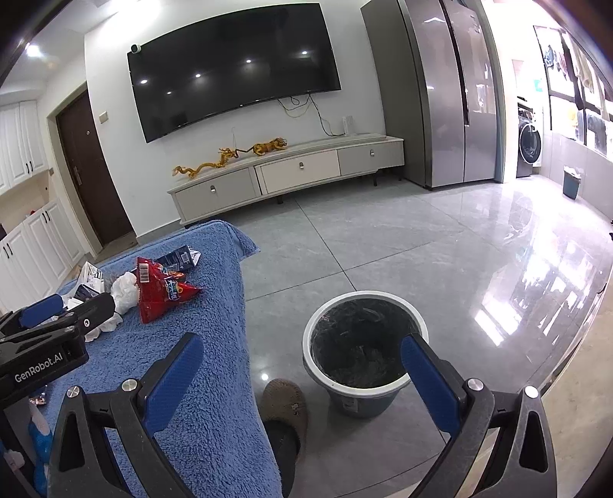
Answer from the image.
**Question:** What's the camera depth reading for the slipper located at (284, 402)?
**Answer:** 53.2 cm

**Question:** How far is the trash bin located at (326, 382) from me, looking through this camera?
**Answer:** 36.7 cm

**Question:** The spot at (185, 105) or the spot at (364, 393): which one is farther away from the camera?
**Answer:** The spot at (185, 105)

